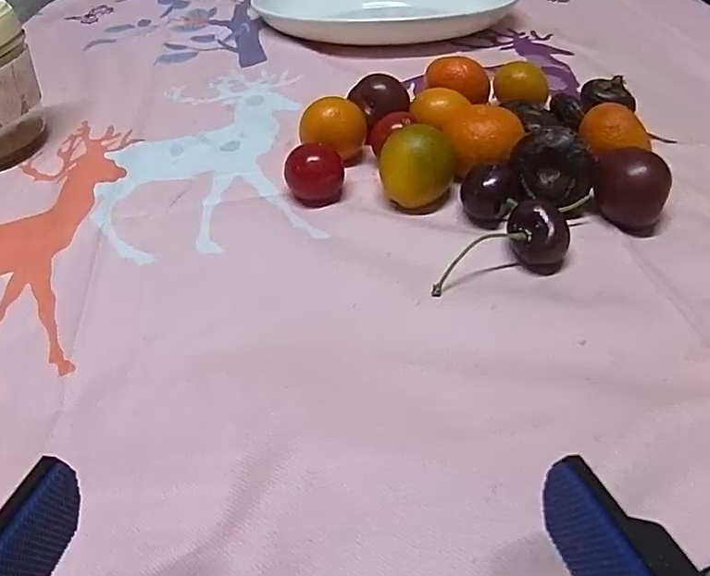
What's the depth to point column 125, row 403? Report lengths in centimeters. 20.0
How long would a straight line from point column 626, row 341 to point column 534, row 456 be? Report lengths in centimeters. 6.6
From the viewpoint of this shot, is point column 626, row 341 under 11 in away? Yep.
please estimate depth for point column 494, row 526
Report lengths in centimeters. 15.1
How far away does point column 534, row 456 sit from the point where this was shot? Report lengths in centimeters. 16.7
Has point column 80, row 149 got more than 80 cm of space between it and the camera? Nope.
